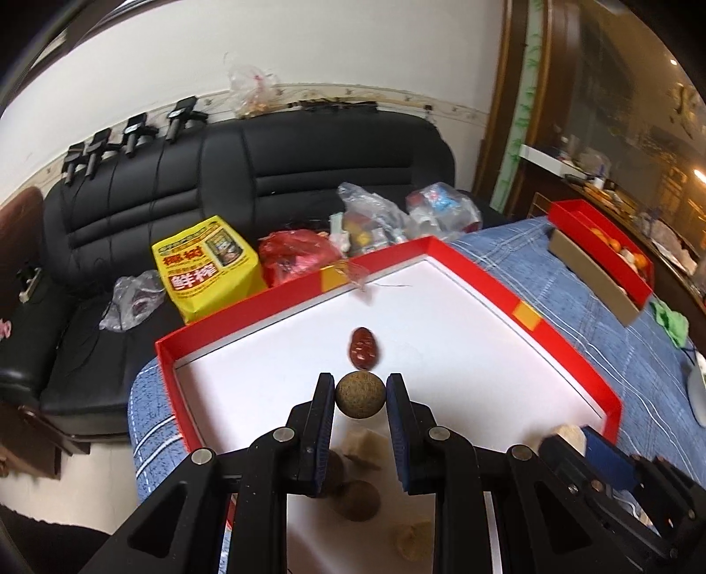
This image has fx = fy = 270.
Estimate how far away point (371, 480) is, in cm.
12.5
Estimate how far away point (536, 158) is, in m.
0.75
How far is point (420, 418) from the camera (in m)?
0.09
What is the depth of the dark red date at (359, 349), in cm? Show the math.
Actual size: about 2.0 cm
Edges: (348, 349), (379, 349)
Size in the image = 379 - 348 = 31 px
Distance = focal length * actual size / size in the image = 270 * 2.0 / 31 = 17.4 cm
